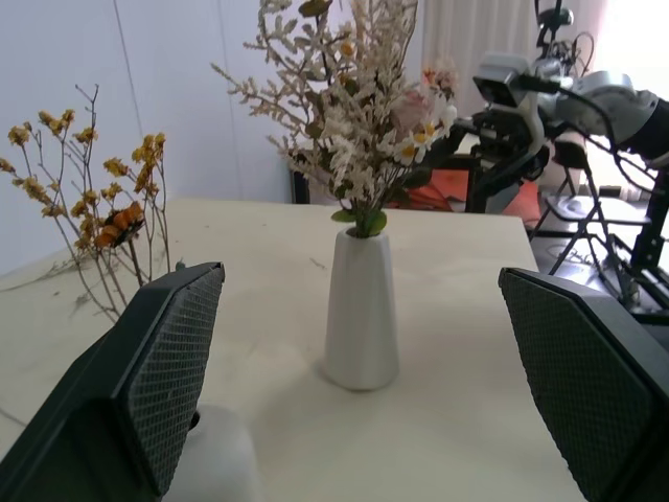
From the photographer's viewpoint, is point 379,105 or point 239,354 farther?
point 239,354

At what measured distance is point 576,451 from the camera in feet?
0.24

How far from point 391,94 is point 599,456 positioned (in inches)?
9.75

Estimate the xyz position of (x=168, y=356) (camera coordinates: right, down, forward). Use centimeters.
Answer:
(-2.8, 1.8, 7.0)

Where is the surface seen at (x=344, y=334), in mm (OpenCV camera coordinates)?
(11, 69, 352)

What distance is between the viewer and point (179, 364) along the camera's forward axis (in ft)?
0.24

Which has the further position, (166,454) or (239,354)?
(239,354)

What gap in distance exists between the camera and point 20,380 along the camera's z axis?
0.41 m

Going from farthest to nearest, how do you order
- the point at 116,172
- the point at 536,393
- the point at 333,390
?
the point at 333,390
the point at 116,172
the point at 536,393

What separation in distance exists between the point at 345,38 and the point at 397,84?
0.146 feet

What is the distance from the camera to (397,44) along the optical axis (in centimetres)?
26.6

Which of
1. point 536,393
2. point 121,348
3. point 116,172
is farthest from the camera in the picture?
point 116,172

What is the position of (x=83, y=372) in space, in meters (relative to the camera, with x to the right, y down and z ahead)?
(-0.037, 0.018, 0.062)

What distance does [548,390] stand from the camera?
81 mm

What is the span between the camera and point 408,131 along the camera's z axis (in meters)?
0.28

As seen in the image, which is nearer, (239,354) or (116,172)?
(116,172)

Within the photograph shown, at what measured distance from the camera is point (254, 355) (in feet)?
1.44

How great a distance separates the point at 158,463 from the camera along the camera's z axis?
0.222ft

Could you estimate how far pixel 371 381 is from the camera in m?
0.36

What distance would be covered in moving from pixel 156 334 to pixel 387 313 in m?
0.29

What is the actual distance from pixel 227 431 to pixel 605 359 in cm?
20.9

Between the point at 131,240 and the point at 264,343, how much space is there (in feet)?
0.79

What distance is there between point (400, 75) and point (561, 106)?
24.5 cm
